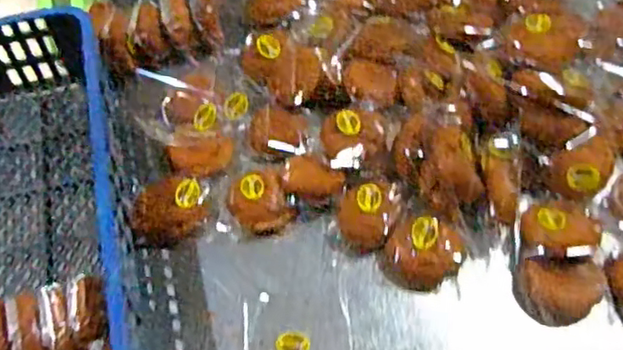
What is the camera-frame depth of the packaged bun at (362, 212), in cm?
82.2
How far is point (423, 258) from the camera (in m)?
0.770
